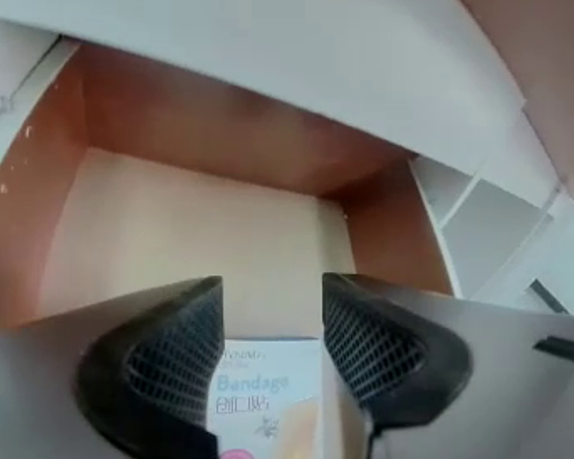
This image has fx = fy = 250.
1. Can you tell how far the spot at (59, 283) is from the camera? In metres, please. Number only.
0.140
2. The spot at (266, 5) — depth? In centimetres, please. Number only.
5.8
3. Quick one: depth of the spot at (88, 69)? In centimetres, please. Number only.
10.5
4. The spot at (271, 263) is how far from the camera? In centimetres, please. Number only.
22.8
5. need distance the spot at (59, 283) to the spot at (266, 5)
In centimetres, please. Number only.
19.9
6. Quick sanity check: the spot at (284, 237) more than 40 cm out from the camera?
nope
